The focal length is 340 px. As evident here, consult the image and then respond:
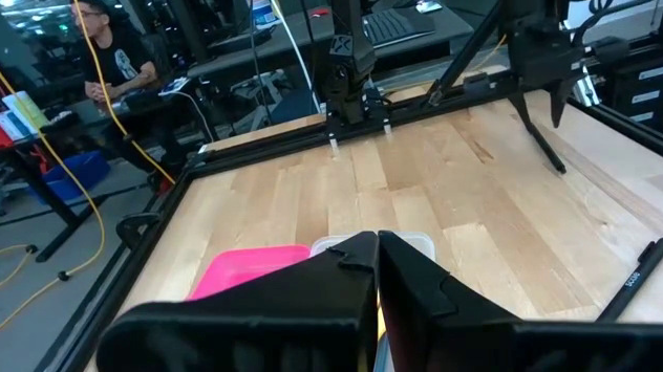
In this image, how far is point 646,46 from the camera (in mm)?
593

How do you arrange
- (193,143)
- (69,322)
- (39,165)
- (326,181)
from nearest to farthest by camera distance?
(326,181), (69,322), (193,143), (39,165)

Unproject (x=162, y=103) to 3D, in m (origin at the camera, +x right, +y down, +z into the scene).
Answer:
(-0.883, -0.432, 1.770)

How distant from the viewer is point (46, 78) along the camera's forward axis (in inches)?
116.10

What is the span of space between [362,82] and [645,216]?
450 millimetres

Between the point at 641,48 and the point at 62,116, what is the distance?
248.6 centimetres

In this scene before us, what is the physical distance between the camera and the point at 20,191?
11.726ft

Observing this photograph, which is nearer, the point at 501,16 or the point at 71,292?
the point at 501,16

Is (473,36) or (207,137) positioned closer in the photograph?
(473,36)

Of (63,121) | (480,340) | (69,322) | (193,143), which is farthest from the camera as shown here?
(193,143)

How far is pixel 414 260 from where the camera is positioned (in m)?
0.083

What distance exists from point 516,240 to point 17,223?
409.2cm

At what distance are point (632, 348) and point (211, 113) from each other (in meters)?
2.232

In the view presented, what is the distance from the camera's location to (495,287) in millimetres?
326

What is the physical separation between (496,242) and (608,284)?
10.2 centimetres

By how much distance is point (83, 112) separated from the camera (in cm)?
203.6

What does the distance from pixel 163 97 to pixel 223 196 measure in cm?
141.5

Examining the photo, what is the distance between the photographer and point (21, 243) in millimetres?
2711

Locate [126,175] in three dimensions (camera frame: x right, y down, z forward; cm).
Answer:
(-197.2, -10.0, 325.8)

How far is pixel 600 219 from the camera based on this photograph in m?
0.357

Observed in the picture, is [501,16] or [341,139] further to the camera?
[341,139]

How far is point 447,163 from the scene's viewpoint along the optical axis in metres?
0.516

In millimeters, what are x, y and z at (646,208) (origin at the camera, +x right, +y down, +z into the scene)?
(334, 23, 353)
